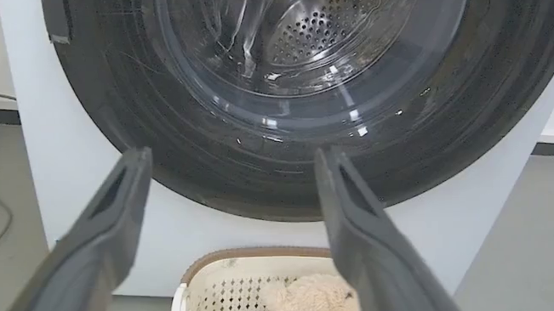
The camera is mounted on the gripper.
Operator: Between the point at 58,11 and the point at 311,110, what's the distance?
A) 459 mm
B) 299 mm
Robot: B)
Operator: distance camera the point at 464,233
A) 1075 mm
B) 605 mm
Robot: B)
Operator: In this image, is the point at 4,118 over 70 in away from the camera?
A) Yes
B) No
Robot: B)
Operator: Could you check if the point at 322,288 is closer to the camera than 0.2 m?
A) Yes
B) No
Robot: B)
